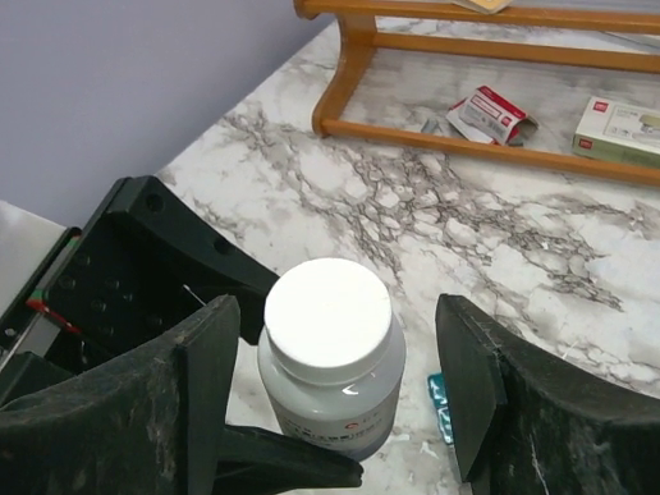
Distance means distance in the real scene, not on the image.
d(the spot at pixel 489,122, the spot at pixel 500,193):
8.1 cm
depth at the spot at pixel 620,55:
55.6 cm
real distance the spot at pixel 613,108 to the spot at pixel 157,253:
48.3 cm
Distance (the spot at pixel 204,379, the spot at pixel 302,0):
48.6 cm
